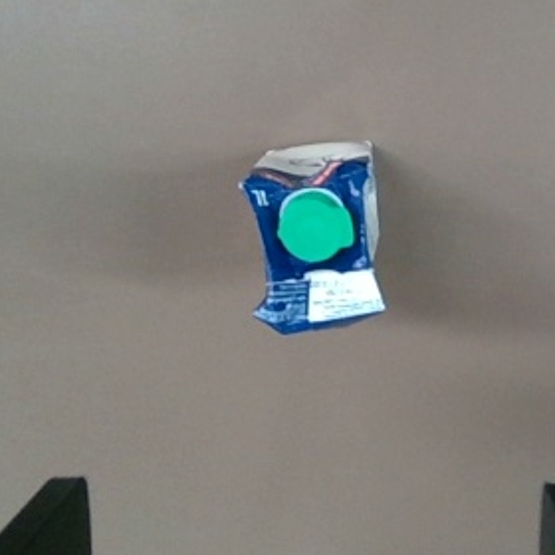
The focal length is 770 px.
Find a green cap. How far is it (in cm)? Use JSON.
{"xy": [318, 228], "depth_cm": 35.6}
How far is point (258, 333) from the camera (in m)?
0.569
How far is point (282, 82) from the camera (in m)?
0.537
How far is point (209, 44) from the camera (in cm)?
53.2
